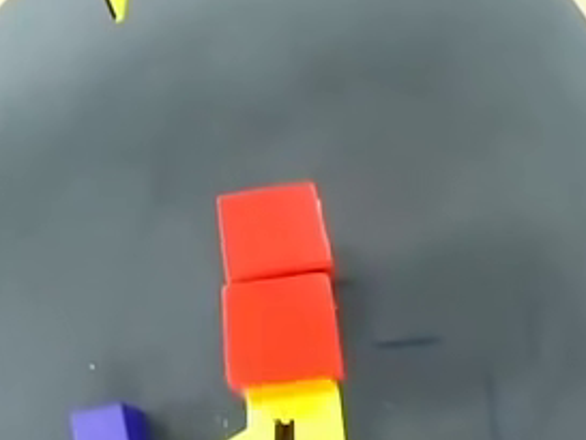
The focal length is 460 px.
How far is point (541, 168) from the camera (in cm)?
28.1
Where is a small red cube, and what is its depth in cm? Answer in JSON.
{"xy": [280, 320], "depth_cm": 12.0}
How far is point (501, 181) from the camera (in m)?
0.276
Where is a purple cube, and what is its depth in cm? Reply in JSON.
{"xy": [108, 434], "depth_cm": 18.9}
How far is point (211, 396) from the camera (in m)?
0.226
